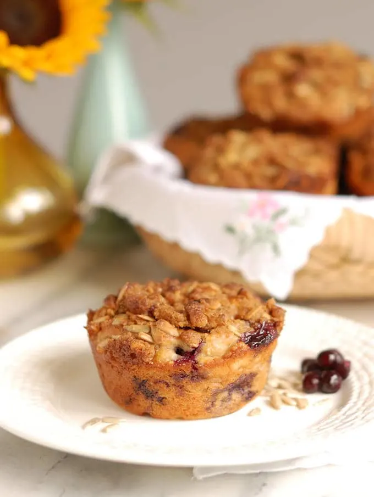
**What distance is the berry cluster at pixel x=325, y=372 from the camera at? [meters]**
0.431

**How wide does the hand have to open to take the berry cluster at pixel x=325, y=372? [meters]**
0.020

